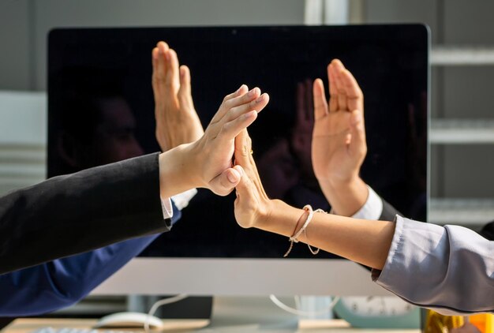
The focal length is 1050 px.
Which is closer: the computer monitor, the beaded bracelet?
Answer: The beaded bracelet
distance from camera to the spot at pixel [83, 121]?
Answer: 1.80 meters
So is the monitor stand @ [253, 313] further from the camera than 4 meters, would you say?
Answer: No
